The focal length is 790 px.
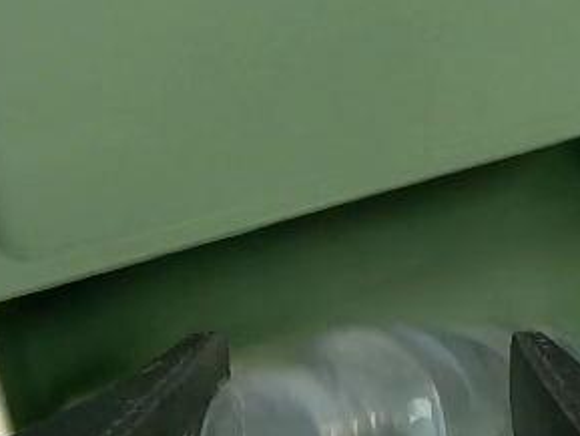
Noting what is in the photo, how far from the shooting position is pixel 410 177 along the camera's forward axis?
0.168 metres

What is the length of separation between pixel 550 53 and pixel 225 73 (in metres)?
0.080

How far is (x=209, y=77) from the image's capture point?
6.84 inches

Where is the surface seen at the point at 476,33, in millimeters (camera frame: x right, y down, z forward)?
(46, -45, 189)

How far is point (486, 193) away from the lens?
0.248 m

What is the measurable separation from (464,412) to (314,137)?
92 millimetres

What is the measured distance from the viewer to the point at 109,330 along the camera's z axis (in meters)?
0.218

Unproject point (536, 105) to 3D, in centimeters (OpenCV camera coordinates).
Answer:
(5.8, -2.7, 18.1)

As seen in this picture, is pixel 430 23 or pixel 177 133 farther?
pixel 430 23

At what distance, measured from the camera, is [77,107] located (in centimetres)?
16.6

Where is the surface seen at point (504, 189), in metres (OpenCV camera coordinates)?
(0.070, -0.009, 0.249)

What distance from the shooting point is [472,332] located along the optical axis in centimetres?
23.0

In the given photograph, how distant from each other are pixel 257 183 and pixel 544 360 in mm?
70

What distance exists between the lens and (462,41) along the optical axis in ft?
0.615

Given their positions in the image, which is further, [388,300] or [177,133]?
[388,300]

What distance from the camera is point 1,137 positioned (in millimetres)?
161

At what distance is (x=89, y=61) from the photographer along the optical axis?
6.77 inches

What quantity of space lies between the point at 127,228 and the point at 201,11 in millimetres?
56

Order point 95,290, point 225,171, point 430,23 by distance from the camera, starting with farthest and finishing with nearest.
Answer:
point 95,290 → point 430,23 → point 225,171

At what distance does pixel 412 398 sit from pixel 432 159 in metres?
0.070

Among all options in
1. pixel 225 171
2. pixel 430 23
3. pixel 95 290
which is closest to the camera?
pixel 225 171

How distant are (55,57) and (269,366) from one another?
0.098 meters
